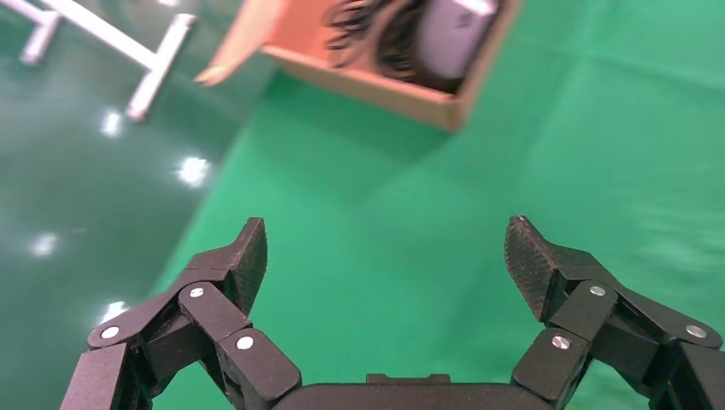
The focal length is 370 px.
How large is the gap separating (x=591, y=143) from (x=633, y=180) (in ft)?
0.118

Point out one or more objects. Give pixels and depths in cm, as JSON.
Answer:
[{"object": "box", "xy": [377, 85], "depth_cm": 28.8}]

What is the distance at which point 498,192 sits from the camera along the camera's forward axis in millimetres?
277

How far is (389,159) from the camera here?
0.315 metres

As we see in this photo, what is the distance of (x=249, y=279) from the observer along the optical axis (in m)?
0.132

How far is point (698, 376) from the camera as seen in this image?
77mm

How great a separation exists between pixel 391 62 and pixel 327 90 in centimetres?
8.6

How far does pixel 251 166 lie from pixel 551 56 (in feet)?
0.913

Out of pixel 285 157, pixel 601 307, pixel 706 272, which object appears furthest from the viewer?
pixel 285 157

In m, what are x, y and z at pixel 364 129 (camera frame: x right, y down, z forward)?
(0.001, -0.071, 0.330)

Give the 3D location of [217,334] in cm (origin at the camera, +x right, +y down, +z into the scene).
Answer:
(-3.5, 3.0, 8.8)

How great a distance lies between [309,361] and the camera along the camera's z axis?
0.305m

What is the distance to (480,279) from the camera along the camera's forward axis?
270mm

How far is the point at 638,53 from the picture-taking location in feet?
0.851

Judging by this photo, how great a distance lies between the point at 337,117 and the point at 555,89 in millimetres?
180

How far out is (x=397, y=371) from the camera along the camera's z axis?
0.278 meters

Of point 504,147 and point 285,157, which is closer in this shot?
point 504,147

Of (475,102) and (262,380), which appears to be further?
(475,102)
